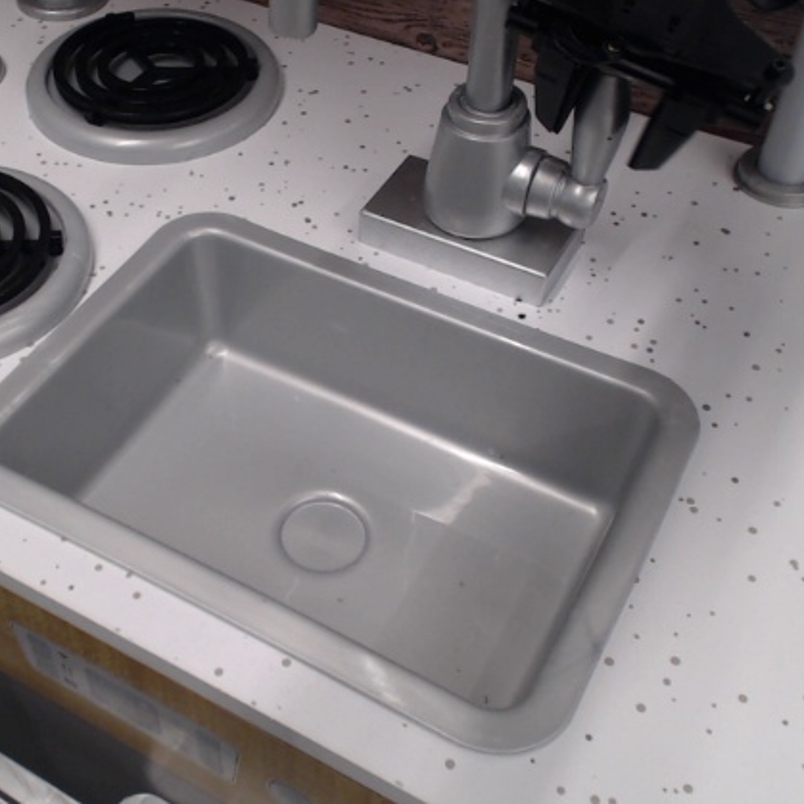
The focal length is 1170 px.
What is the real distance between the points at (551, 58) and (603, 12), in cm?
2.8
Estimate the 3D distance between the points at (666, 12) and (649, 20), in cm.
0.8
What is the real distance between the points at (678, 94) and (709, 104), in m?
0.012
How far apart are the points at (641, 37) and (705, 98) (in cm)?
3.3
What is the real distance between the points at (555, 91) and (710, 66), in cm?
6.3
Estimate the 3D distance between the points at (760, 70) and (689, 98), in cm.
2.5
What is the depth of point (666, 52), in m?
0.409
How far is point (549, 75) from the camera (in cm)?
44.5
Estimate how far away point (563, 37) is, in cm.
42.9
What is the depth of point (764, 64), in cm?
40.7
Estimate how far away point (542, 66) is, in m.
0.443
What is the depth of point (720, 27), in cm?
41.3
